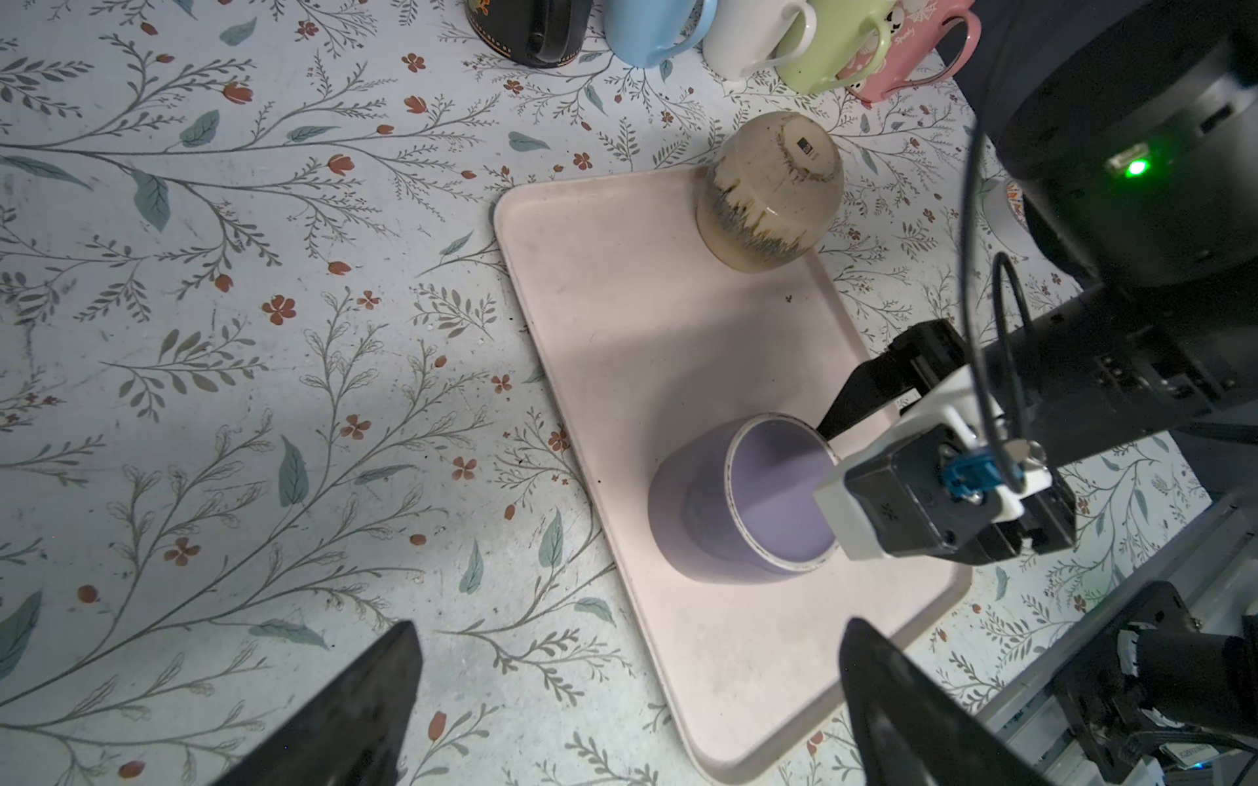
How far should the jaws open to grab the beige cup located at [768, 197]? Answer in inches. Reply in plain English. Edge to edge, the beige cup located at [768, 197] spans 3.7 inches.
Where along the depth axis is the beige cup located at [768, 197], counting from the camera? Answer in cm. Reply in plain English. In camera coordinates, the beige cup located at [768, 197] has a depth of 30.7 centimetres.
